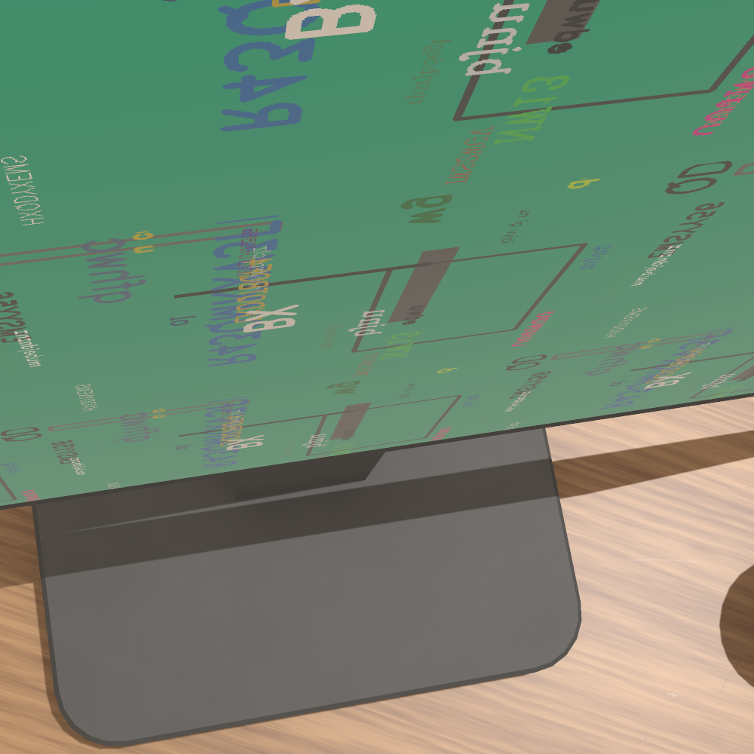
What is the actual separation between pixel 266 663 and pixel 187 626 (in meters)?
0.035

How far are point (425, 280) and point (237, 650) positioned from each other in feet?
1.077

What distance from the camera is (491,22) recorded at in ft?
0.576

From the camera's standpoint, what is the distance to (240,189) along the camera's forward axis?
216 mm

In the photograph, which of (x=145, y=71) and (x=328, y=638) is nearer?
(x=145, y=71)

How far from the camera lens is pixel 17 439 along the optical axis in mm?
359

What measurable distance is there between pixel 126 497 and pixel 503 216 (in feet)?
1.198

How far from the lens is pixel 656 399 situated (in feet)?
1.539

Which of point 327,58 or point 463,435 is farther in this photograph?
point 463,435

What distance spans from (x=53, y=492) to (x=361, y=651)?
18.6cm

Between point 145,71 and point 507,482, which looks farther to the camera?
point 507,482

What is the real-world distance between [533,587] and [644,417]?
0.095m

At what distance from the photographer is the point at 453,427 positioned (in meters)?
0.452

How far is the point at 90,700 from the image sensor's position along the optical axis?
1.850 ft

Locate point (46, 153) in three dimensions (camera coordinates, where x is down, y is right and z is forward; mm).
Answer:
(-30, -44, 190)

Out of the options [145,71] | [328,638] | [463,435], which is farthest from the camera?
[328,638]

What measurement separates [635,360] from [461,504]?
0.215 meters

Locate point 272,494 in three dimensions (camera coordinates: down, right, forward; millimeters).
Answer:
(49, -44, 592)

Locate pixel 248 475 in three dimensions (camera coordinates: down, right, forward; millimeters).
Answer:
(37, -49, 535)

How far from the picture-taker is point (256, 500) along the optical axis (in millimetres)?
592

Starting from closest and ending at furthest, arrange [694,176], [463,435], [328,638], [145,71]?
[145,71] → [694,176] → [463,435] → [328,638]

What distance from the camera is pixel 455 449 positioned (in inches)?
23.93

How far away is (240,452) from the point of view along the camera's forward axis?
1.413ft
